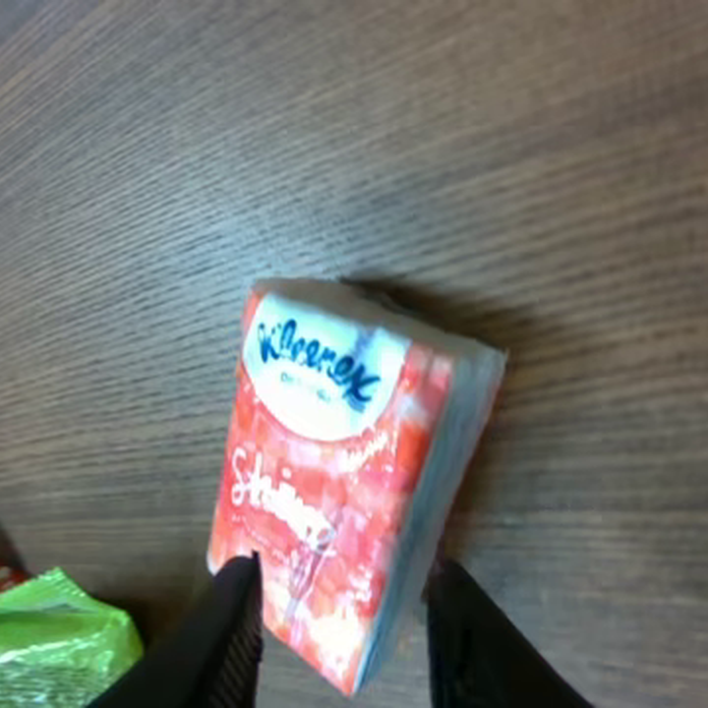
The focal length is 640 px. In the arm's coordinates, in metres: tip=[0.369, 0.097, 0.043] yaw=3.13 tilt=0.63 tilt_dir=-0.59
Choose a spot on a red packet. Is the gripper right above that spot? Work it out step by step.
Red packet: pixel (364, 386)
Where the gripper would land: (414, 533)
Error right in the picture ~ -0.008 m
Error up in the picture ~ 0.026 m
Picture right, in the arm's axes = (cos(yaw), sin(yaw)) = (cos(3.13), sin(3.13)) = (-1.000, 0.012)
Picture up, in the arm's axes = (-sin(yaw), cos(yaw)) = (-0.012, -1.000)
Move = error right * picture right + error up * picture up = -0.008 * (-1.000, 0.012) + 0.026 * (-0.012, -1.000) = (0.008, -0.026) m
Target = tip + move = (0.369, 0.097) + (0.008, -0.026) = (0.377, 0.071) m
Distance to move = sqrt(0.008**2 + (-0.026)**2) = 0.027 m
Lined up (within 0.02 m)? 0.027 >= 0.02, so no
